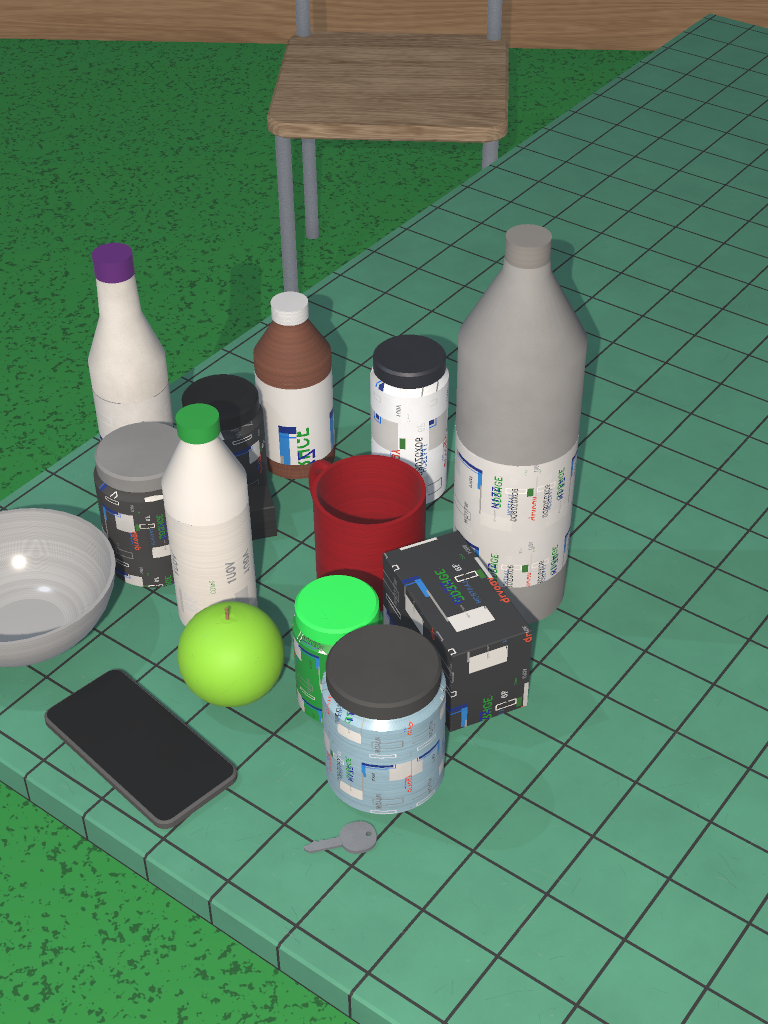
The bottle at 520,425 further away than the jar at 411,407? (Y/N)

N

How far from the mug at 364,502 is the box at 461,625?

8 inches

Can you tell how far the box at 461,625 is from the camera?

41 inches

